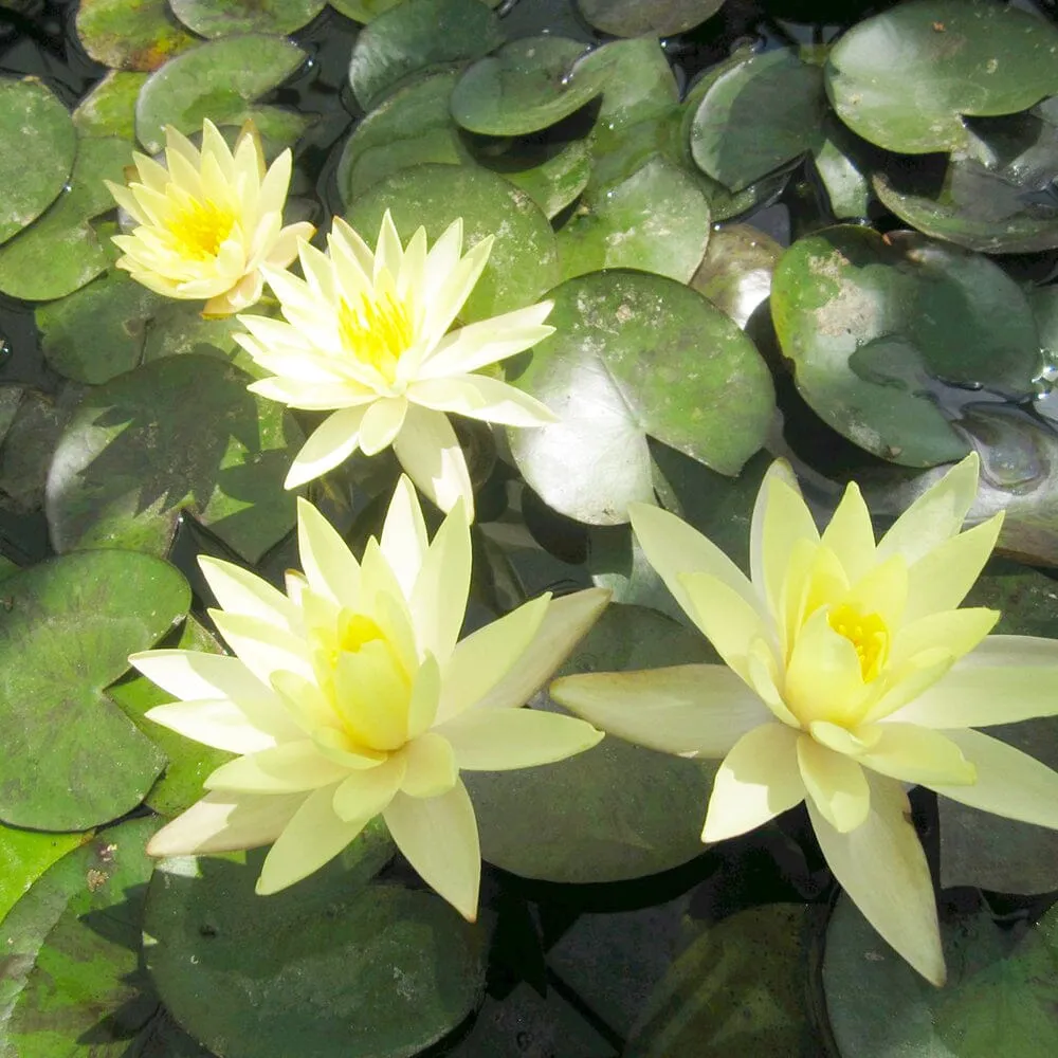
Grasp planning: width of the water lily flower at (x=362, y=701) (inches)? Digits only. 5.0
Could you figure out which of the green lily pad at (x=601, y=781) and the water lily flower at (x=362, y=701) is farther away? green lily pad
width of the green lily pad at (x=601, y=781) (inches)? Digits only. 3.0
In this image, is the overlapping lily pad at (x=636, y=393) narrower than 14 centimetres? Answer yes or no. Yes
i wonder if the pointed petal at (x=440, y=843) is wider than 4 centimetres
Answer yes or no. No
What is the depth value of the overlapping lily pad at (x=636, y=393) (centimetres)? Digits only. 37.6
